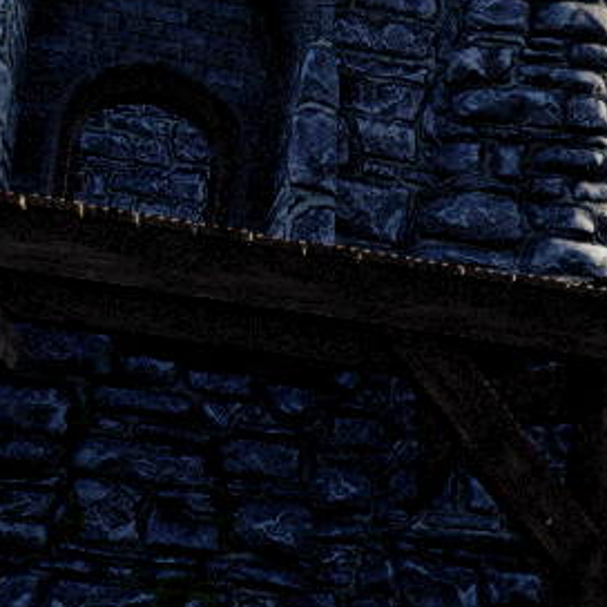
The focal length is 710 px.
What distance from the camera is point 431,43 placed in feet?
26.8

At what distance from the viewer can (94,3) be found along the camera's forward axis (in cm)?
819

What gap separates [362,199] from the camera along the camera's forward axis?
760 cm

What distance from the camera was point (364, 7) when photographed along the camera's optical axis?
8.05 metres

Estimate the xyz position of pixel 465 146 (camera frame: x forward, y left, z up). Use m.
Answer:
(7.83, -1.52, 1.45)

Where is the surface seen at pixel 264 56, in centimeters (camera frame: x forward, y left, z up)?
(864, 51, 264)

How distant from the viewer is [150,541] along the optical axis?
5.79 m

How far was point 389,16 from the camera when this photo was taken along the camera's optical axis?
810 centimetres

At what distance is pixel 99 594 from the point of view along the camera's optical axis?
18.0 ft

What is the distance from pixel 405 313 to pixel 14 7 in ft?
17.0

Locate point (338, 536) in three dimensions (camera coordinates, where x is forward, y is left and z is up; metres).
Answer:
(6.30, -0.31, -2.12)

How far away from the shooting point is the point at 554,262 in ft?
24.7

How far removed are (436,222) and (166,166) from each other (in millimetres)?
9223

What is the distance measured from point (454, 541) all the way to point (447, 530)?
1.00ft

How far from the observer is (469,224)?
7.59 m
